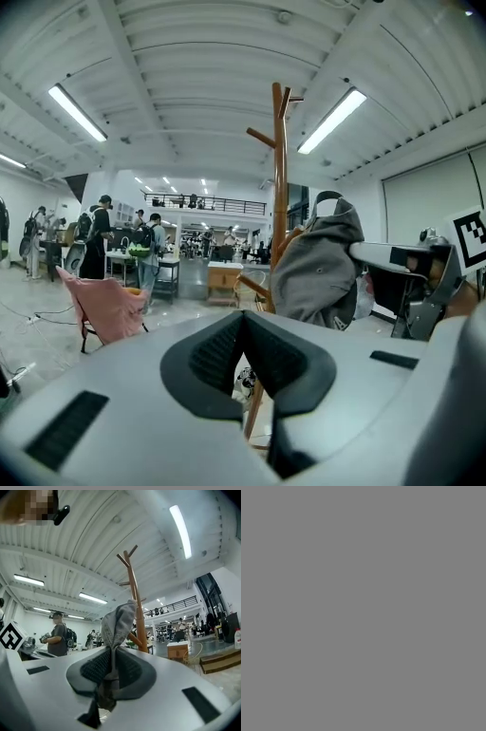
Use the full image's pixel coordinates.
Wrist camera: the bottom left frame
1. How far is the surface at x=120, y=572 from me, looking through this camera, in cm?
Depth: 219.7 cm.
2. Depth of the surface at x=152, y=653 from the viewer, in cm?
Somewhere near 255.4 cm.
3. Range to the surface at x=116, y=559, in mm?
1711 mm, roughly.
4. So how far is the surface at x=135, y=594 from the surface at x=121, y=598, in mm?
Roughly 3474 mm in a straight line.
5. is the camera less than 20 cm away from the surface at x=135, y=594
No
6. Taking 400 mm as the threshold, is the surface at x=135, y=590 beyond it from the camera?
No
